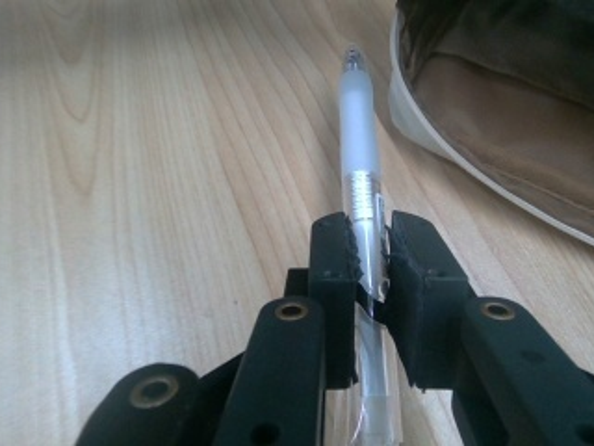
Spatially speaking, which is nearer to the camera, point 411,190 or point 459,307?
point 459,307

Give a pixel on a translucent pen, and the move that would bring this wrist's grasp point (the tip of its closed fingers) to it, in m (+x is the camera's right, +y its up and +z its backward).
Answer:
(359, 168), offset (-0.002, 0.021, 0.003)

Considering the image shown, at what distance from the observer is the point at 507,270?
126 millimetres

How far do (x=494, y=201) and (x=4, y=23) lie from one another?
10.36 inches

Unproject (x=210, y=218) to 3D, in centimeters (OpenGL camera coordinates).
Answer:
(-3.1, 0.2, -15.3)

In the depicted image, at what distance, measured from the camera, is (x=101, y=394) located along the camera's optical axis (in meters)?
0.13

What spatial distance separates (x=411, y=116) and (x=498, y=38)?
0.205ft

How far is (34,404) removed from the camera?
13.3 centimetres

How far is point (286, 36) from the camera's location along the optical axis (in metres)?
0.19

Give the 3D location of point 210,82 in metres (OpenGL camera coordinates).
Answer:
(-0.038, 0.063, -0.185)

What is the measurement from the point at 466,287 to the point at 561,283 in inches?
2.92

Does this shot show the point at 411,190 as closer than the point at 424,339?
No

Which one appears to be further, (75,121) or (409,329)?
(75,121)

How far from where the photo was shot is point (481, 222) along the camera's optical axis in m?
0.13

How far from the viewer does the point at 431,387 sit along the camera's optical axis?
0.07m

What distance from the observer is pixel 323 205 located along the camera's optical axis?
0.15 meters

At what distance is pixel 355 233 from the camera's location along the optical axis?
0.10m

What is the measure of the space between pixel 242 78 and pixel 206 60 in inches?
0.90
